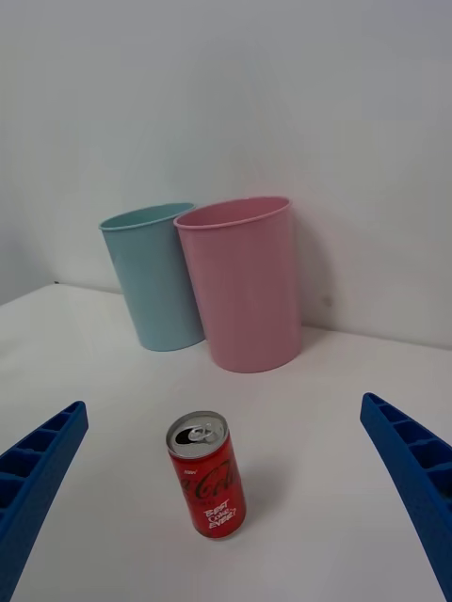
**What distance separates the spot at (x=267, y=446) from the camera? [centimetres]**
40.3 centimetres

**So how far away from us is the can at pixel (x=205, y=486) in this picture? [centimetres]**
29.1 centimetres

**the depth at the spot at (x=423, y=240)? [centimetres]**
46.5 centimetres

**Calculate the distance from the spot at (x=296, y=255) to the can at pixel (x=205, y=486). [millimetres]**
387 millimetres

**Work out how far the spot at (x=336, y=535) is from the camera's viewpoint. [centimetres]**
30.3 centimetres

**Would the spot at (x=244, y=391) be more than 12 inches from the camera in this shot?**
Yes

